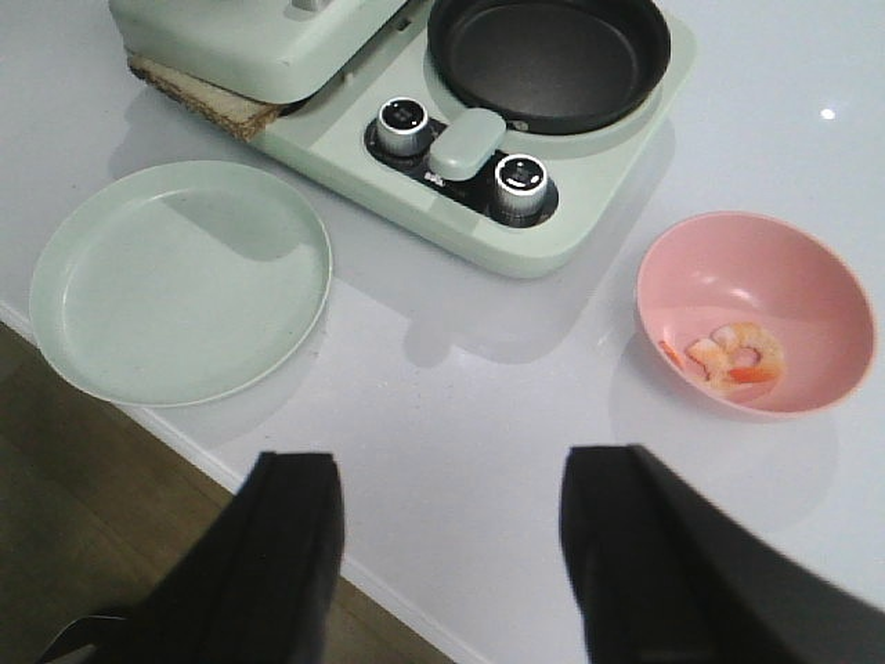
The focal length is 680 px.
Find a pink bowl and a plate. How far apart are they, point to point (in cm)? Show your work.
Pink bowl: pixel (723, 269), depth ≈ 43.6 cm
Plate: pixel (183, 282), depth ≈ 44.6 cm
Gap across the image ≈ 34.8 cm
Depth gap = 44.6 − 43.6 = 1.0 cm
Distance = √(gap across the image² + depth gap²) = √(34.8² + 1.0²) = 34.8 cm
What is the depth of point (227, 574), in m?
0.086
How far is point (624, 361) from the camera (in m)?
0.434
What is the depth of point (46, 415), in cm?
119.2
